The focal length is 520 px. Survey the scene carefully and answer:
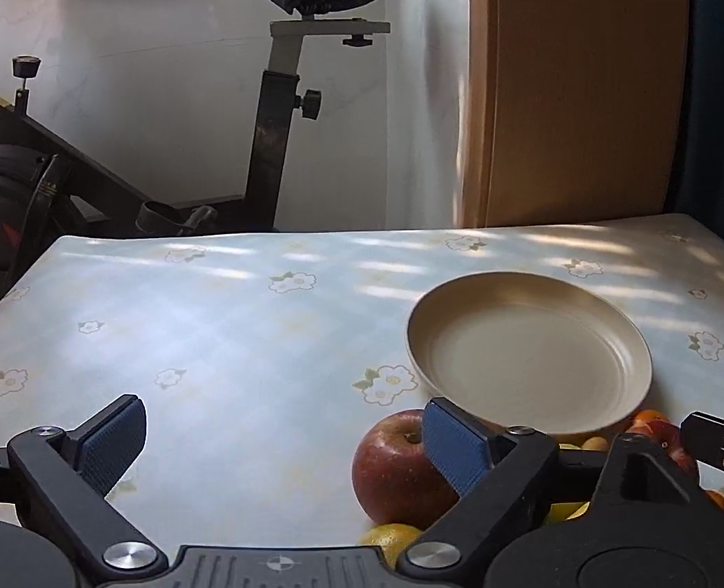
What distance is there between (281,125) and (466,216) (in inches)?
14.56

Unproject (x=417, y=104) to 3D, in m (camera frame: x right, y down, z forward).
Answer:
(0.110, -0.345, 0.903)

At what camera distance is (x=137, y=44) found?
97.1 centimetres

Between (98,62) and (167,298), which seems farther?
(98,62)

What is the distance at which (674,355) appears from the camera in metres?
0.397

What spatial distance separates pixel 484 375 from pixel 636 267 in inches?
11.07

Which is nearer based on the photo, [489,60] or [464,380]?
[464,380]

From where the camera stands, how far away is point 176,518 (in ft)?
0.875

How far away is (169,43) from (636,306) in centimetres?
103.1

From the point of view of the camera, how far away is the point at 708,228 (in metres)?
0.665

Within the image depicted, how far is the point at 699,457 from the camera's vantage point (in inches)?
7.10

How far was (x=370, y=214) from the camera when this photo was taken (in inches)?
49.77

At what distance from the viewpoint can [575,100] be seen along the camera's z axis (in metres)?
0.577

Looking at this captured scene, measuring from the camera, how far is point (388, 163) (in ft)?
3.909

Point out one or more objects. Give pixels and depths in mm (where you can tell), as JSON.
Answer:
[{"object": "red apple", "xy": [395, 468], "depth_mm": 242}, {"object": "yellow fruit", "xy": [392, 538]}, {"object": "plate", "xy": [530, 348], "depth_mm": 403}]

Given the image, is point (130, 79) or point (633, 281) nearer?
point (633, 281)

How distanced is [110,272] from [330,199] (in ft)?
2.543

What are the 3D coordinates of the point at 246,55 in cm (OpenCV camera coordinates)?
(-24.2, -52.6, 103.0)
